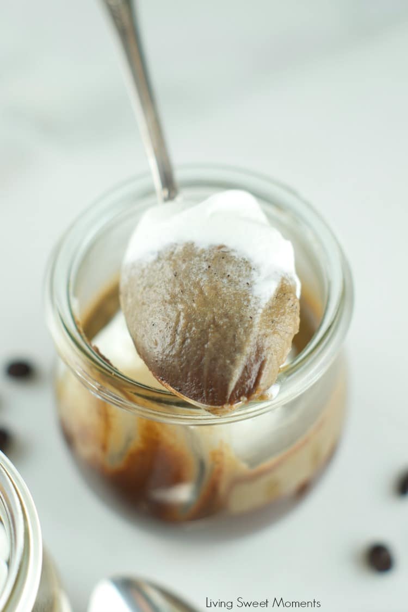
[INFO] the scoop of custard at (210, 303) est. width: 0.037 metres
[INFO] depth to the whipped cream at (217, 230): 0.249 metres
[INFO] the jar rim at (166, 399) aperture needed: 0.071 metres
